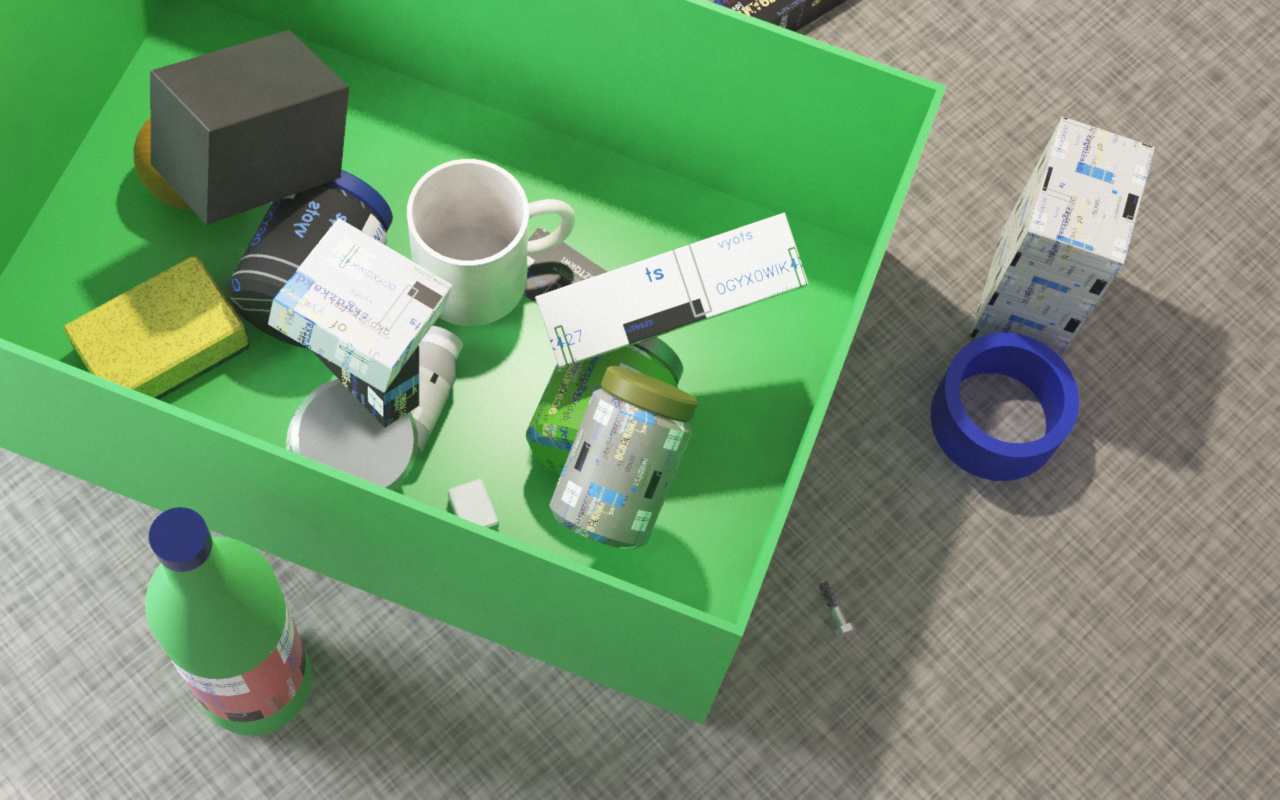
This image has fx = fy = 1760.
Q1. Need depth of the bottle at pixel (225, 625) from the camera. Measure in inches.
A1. ~38.8 inches.

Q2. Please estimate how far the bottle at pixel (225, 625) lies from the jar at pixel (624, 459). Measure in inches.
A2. ~10.7 inches.

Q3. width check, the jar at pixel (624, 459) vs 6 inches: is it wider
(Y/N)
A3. N.

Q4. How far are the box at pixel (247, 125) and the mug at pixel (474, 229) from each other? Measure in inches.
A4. ~9.1 inches.

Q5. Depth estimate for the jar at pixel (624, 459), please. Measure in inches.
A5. ~43.8 inches.

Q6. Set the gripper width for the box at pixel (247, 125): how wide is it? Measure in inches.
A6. ~5.5 inches.

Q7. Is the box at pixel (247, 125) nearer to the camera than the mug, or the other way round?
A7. The box.

